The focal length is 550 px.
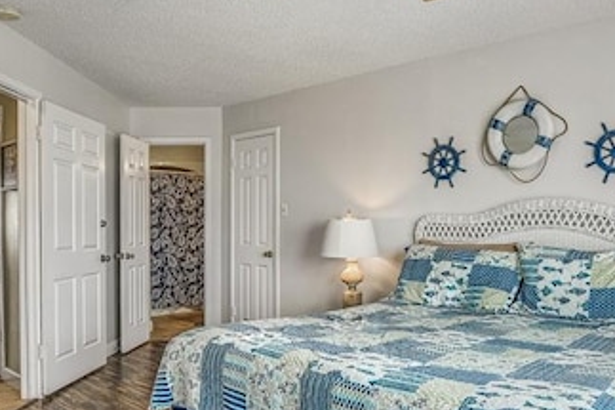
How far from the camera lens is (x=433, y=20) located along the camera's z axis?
3288 mm

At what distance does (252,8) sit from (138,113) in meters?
2.85

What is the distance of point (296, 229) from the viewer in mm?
4947

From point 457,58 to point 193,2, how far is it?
1.81m

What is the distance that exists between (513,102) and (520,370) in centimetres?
223

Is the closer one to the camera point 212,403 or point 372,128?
point 212,403

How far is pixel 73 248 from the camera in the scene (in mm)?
4261

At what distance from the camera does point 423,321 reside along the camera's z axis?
2.74 m

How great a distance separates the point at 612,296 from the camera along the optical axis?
8.40 ft

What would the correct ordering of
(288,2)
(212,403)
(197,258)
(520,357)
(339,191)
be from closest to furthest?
(520,357)
(212,403)
(288,2)
(339,191)
(197,258)

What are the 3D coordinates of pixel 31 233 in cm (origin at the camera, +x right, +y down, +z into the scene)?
(-184, 21, 390)

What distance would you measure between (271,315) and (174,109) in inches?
90.1

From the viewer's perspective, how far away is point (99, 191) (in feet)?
15.4

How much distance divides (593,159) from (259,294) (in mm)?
3188

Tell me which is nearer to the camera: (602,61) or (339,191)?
(602,61)

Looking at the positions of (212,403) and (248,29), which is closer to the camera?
(212,403)

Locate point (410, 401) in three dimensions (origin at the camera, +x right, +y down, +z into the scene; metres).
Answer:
(0.31, 0.58, 1.58)

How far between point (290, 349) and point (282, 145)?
3194 mm

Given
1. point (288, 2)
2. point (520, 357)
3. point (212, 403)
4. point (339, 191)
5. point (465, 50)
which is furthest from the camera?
point (339, 191)

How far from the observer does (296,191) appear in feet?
16.3

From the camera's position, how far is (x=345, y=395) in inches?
68.8

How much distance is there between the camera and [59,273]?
408 centimetres

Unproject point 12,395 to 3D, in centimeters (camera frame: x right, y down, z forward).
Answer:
(-201, 132, 391)
